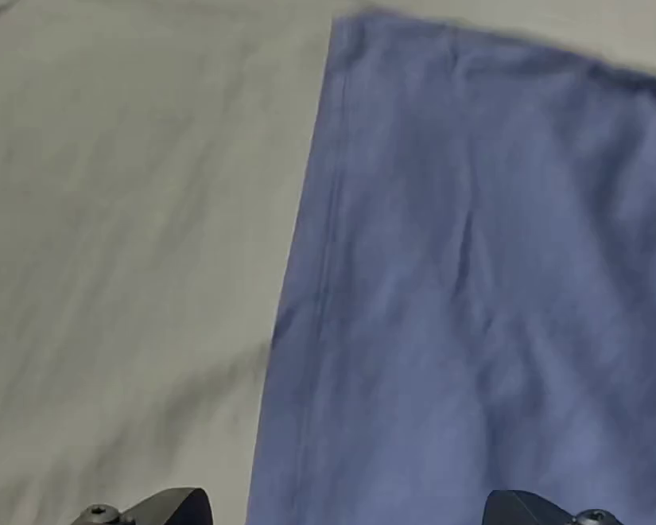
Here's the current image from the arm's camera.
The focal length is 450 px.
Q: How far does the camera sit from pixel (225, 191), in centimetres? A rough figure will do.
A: About 25 centimetres
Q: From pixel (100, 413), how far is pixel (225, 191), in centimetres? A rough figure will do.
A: About 13 centimetres
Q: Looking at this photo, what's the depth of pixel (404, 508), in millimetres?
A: About 146 millimetres
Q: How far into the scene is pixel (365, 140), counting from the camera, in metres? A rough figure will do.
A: About 0.27 metres
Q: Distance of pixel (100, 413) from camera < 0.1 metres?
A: No
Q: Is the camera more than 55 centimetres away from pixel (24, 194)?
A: No
